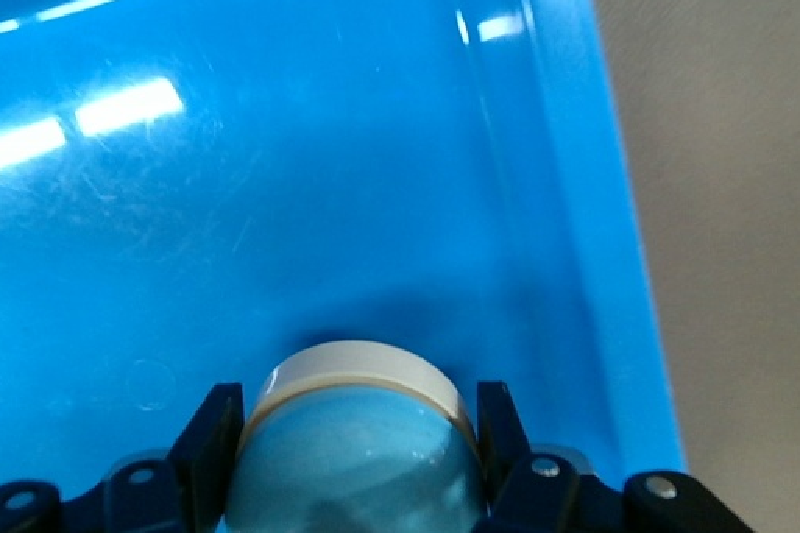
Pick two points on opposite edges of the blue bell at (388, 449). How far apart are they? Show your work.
Actual size ≈ 5.2 cm
Endpoints: (237, 449), (476, 449)
Apparent size = 476 - 237 = 239 px
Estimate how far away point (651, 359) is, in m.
0.140
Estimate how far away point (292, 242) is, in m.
0.168
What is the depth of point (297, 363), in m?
0.143
